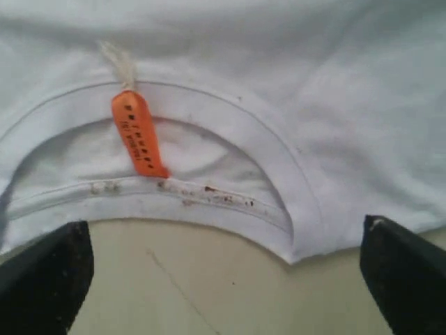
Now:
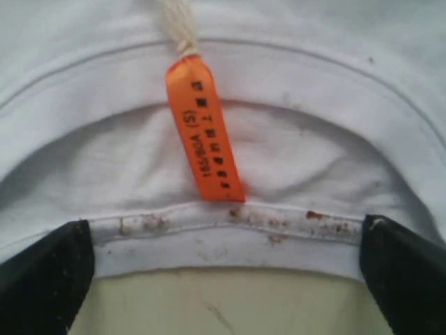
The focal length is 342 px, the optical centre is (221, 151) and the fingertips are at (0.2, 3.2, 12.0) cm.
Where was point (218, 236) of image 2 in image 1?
[151, 199]
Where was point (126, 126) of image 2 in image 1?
[98, 130]
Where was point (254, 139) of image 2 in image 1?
[174, 141]
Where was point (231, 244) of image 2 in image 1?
[159, 204]
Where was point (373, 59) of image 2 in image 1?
[241, 97]
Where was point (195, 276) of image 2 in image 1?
[139, 225]
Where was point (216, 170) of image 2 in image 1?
[144, 157]
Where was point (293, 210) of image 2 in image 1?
[196, 185]
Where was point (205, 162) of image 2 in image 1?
[136, 151]
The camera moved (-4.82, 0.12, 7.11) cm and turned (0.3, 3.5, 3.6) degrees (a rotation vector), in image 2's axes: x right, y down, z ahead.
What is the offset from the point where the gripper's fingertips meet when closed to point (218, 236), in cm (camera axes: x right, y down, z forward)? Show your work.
Same point in image 1: (151, 199)
Lens distortion: small
Corrected for the turn = (151, 199) rotated by (-0.3, -3.5, -3.6) degrees = (132, 207)
Parallax in x = 132 - 218 = -86 px
Pixels from centre = 132 - 221 = -89 px
Depth = (focal length * move right - pixels from centre * move ahead) / parallax = (342 * (-4.82) - (-89) * 7.11) / (-86) = (-1648.44 - (-632.79)) / (-86) = -1015.65 / (-86) = 11.8 cm
Right of the camera = (x - centre x) * depth / focal length = (218 - 221) * 11.8 / 342 = -0.1 cm
Down from the camera = (y - centre y) * depth / focal length = (236 - 151) * 11.8 / 342 = 2.9 cm
Offset = (right, down, depth) - fingertips = (-0.1, 2.9, 11.8) - (0.2, 3.2, 12.0) = (-0.3, -0.3, -0.2) cm
Between the fingers? yes
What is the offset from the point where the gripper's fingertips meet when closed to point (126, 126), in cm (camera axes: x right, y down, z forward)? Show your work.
Same point in image 1: (98, 130)
Lens distortion: small
Corrected for the turn = (98, 130) rotated by (-0.3, -3.5, -3.6) degrees = (73, 140)
Parallax in x = 73 - 126 = -53 px
Pixels from centre = 73 - 221 = -148 px
Depth = (focal length * move right - pixels from centre * move ahead) / parallax = (342 * (-4.82) - (-148) * 7.11) / (-53) = (-1648.44 - (-1052.28)) / (-53) = -596.16 / (-53) = 11.2 cm
Right of the camera = (x - centre x) * depth / focal length = (126 - 221) * 11.2 / 342 = -3.1 cm
Down from the camera = (y - centre y) * depth / focal length = (126 - 151) * 11.2 / 342 = -0.8 cm
Offset = (right, down, depth) - fingertips = (-3.1, -0.8, 11.2) - (0.2, 3.2, 12.0) = (-3.3, -4.0, -0.8) cm
Between the fingers? no
